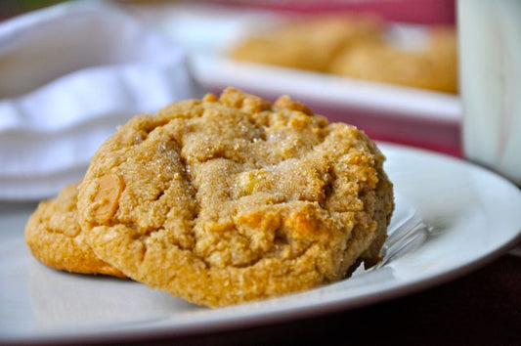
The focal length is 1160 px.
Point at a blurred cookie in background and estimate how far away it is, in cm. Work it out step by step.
Pixel: (309, 41)
Endpoints: (231, 55), (381, 27)
Size in the image = √((381 - 231)² + (55 - 27)²) = 153 px
True size ≈ 8.0 cm
Depth = focal length · true size / size in the image = 1160 · 8.0 / 153 = 60.7 cm
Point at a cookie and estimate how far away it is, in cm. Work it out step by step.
Pixel: (237, 199)
Endpoints: (78, 199), (392, 196)
Size in the image = √((392 - 78)² + (199 - 196)²) = 314 px
True size ≈ 6.4 cm
Depth = focal length · true size / size in the image = 1160 · 6.4 / 314 = 23.6 cm
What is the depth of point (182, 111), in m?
0.265
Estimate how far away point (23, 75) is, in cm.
37.5
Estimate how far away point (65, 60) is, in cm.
38.9
